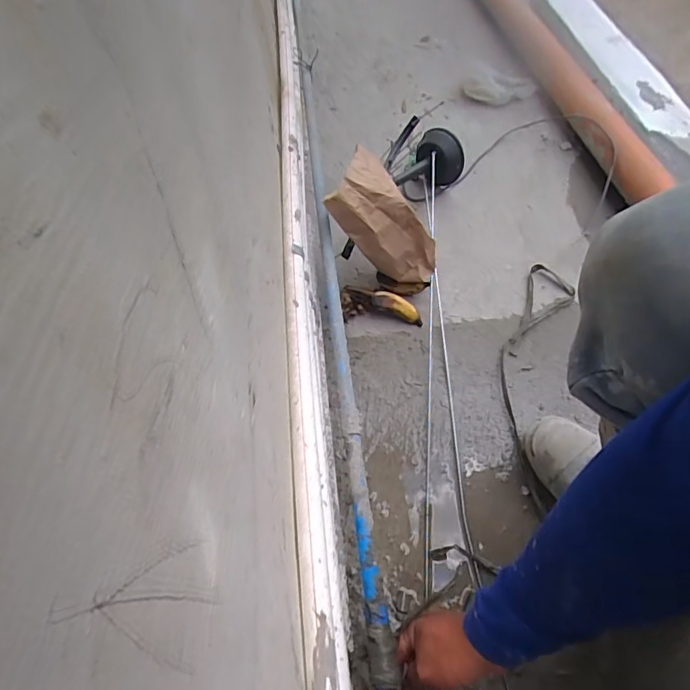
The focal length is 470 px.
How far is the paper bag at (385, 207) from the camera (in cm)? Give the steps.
Edge pixels: (350, 163), (429, 281)
Actual size ≈ 24.5 cm
Size in pixels = √((429 - 350)² + (281 - 163)²) = 142 px
Depth = focal length · actual size / size in pixels = 470 · 24.5 / 142 = 81.1 cm
